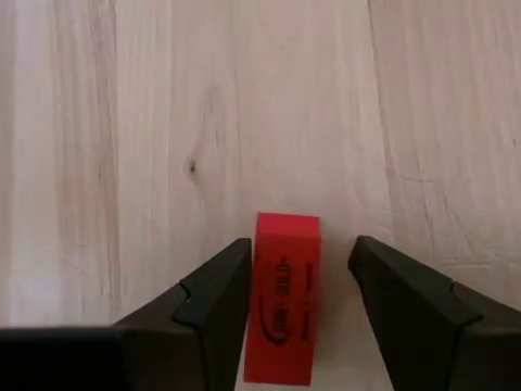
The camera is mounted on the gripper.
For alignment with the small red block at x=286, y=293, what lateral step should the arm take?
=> 8 millimetres to the left.
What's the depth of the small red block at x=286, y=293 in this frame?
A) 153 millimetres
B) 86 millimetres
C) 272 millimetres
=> B
